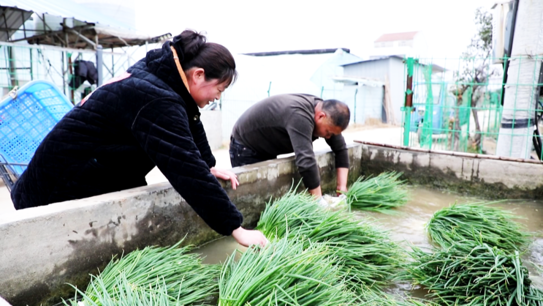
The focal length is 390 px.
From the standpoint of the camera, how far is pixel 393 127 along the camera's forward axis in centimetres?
1889

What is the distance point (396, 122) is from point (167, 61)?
790 inches

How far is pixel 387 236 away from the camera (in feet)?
7.42

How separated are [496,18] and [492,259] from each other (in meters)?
5.09

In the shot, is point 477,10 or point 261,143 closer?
point 261,143

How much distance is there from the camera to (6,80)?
668 cm

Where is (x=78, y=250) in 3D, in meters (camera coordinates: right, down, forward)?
(-0.88, 0.44, 1.80)

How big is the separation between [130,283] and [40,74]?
7064 mm

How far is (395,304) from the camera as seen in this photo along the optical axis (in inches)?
64.9

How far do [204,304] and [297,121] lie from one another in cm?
174

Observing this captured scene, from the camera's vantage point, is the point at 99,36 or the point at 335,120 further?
the point at 99,36

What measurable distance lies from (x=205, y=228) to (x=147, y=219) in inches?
19.6

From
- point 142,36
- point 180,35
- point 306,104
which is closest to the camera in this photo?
point 180,35

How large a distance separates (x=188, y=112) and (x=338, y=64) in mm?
19460

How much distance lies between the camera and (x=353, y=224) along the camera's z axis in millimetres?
2227

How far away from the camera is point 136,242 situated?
2.08 m

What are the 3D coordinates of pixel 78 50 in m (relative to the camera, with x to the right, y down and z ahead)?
(-3.00, -1.60, 6.14)

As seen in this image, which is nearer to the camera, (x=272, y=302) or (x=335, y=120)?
(x=272, y=302)

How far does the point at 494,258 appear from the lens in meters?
1.78

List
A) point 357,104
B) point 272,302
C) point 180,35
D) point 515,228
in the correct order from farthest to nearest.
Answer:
1. point 357,104
2. point 515,228
3. point 180,35
4. point 272,302

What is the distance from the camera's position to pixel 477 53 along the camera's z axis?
10289mm

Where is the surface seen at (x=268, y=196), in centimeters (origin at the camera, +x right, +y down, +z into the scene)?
(-3, 34, 309)

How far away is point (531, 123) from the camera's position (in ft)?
17.3
